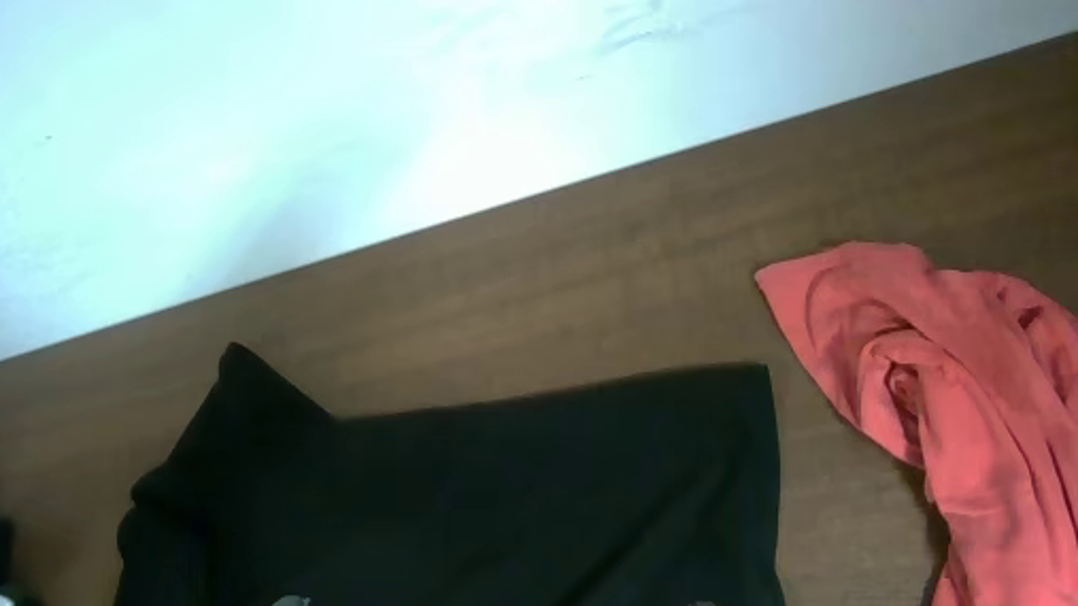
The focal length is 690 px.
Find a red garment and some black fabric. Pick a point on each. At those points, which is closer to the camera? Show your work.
Red garment: pixel (959, 368), depth ≈ 43.5 cm
Black fabric: pixel (502, 534), depth ≈ 53.0 cm
Comparison: 43.5 < 53.0
Answer: red garment
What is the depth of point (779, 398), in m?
0.512
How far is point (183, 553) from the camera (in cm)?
58.0
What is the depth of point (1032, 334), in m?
0.464
